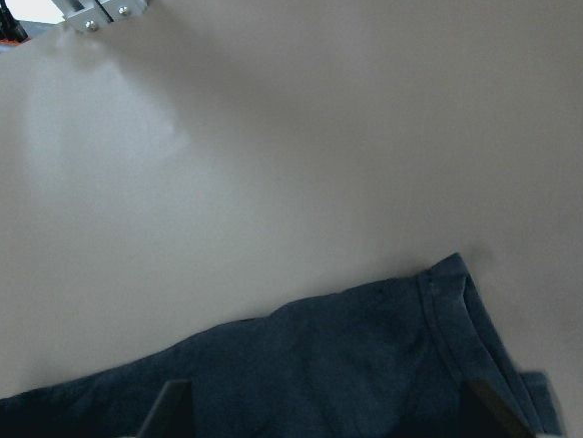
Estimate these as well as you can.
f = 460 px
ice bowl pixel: Not visible.
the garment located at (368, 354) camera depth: 0.264m.
